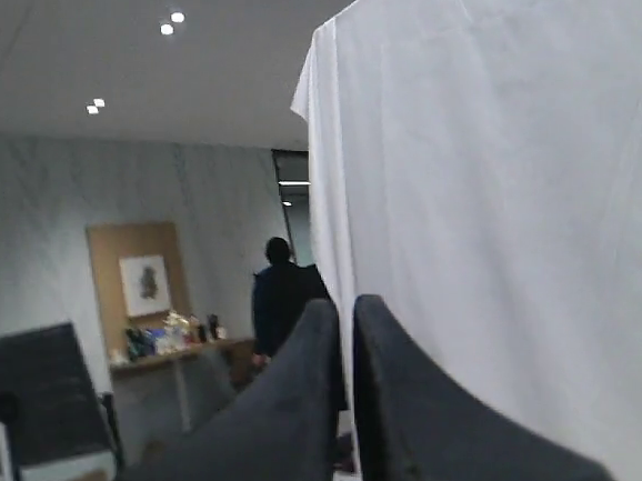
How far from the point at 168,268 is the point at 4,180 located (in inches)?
67.21

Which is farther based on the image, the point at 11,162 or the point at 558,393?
the point at 11,162

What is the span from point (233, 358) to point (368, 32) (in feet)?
16.702

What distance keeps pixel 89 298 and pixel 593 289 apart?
522.3 centimetres

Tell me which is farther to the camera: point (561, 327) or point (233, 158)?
point (233, 158)

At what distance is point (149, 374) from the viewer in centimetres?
543.7

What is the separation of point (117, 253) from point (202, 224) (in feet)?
3.047

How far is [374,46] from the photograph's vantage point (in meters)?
1.111

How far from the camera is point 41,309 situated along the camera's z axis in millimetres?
5121

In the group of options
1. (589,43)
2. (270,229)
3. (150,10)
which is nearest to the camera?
(589,43)

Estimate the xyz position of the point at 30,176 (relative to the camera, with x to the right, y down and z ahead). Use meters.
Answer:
(-2.785, -0.622, 5.281)

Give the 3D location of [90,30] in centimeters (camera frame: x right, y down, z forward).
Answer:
(-166.4, -151.8, 391.5)

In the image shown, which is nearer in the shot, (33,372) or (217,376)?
(33,372)

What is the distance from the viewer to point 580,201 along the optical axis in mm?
821

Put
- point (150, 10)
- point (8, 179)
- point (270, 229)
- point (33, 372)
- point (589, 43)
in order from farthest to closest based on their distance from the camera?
point (270, 229), point (8, 179), point (150, 10), point (33, 372), point (589, 43)

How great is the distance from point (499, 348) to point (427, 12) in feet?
2.055

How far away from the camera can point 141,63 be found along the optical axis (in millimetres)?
4414

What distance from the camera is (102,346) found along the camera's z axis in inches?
209.08

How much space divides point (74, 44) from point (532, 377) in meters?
4.212

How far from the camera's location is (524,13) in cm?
88.9

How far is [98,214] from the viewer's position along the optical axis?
5499 millimetres

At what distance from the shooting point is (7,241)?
16.664ft

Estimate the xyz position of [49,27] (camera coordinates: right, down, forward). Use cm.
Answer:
(-191.4, -150.5, 382.5)
